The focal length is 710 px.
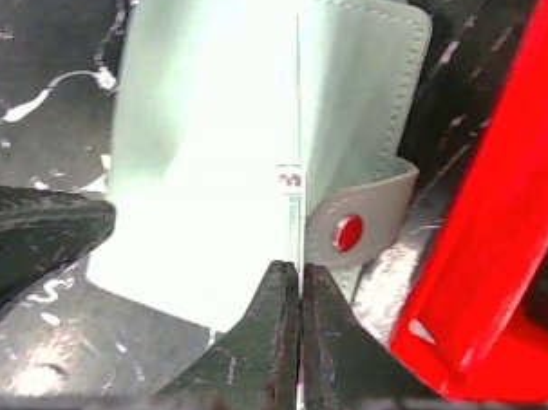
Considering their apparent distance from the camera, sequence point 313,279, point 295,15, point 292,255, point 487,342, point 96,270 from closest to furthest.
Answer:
point 313,279, point 487,342, point 295,15, point 292,255, point 96,270

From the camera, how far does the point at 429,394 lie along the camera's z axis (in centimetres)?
8.1

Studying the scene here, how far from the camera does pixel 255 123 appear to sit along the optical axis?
0.189 m

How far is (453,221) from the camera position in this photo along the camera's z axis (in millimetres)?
164

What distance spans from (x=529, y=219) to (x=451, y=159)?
47 millimetres

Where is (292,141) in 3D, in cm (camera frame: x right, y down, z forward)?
(0.5, -1.7, 18.7)

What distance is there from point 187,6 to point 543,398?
13.4 cm

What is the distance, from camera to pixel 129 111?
0.202 meters

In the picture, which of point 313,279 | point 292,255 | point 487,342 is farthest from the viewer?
point 292,255

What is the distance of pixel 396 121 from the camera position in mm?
181

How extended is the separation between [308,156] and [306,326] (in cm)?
8.2

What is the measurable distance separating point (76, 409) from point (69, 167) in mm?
201

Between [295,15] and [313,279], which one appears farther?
[295,15]

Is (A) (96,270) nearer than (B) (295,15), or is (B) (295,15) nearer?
(B) (295,15)

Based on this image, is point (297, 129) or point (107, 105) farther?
point (107, 105)

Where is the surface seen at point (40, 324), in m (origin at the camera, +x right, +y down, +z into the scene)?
(-0.080, 0.041, 0.248)

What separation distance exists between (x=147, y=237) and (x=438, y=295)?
0.294ft

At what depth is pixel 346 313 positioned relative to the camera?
114 millimetres

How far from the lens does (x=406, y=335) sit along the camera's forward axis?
173mm

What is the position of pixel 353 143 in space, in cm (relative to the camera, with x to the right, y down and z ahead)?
(2.1, -1.6, 18.3)

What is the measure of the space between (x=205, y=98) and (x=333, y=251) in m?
0.057

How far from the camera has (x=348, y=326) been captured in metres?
0.108

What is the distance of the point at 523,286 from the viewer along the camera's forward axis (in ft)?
0.491
